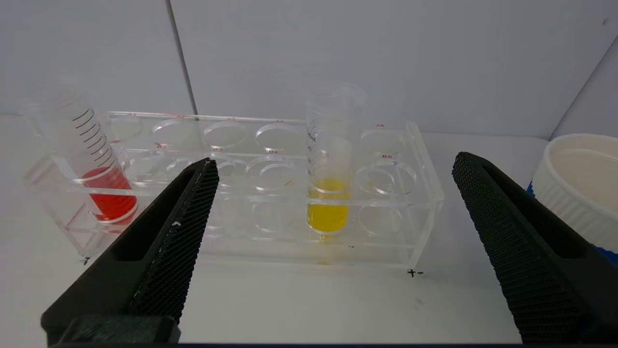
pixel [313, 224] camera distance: 8.0 inches
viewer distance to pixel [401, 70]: 12.1 inches
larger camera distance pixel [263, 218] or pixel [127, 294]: pixel [263, 218]
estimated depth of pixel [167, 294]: 3.2 inches
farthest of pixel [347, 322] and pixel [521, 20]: pixel [521, 20]
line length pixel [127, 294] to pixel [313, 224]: 5.6 inches
